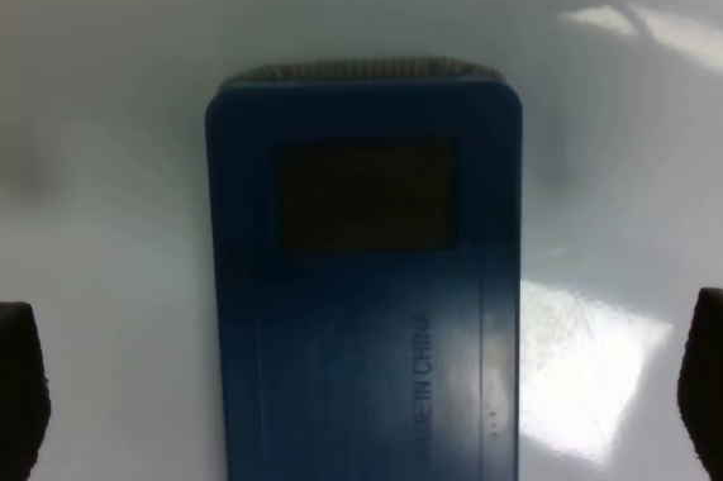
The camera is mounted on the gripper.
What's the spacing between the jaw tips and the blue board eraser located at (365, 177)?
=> 3.2 cm
